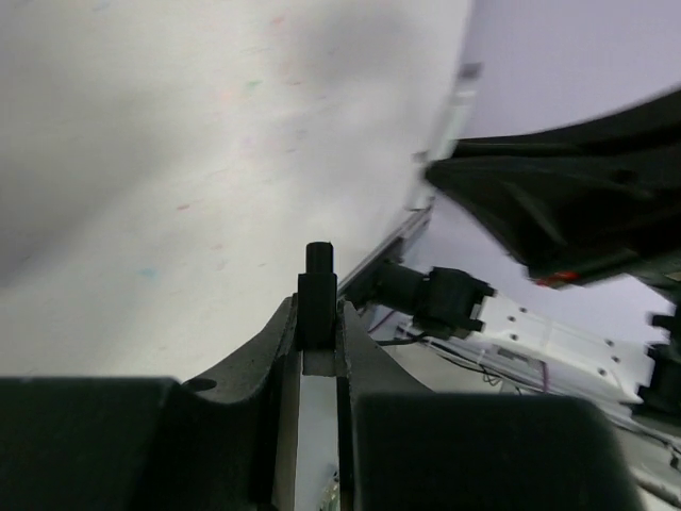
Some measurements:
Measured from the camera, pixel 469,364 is 87 centimeters away.
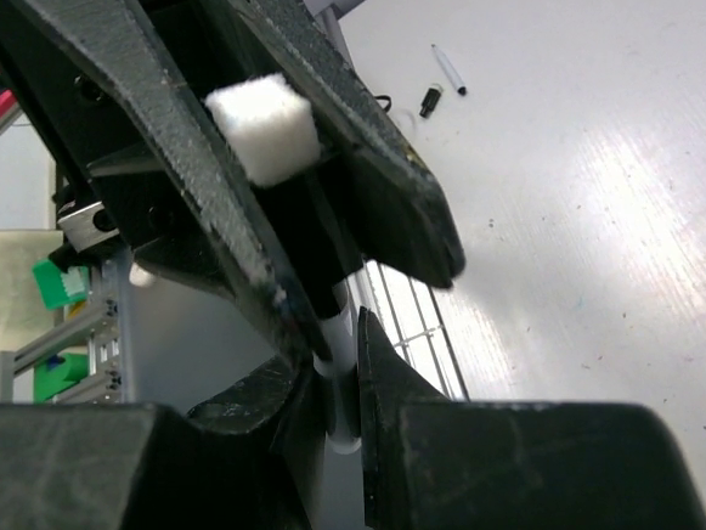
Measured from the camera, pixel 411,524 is 3 centimeters away.
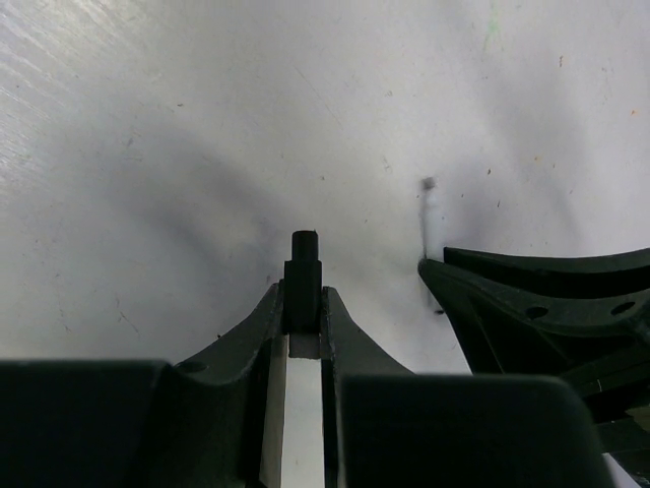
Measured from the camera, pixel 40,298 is 13 centimeters away.
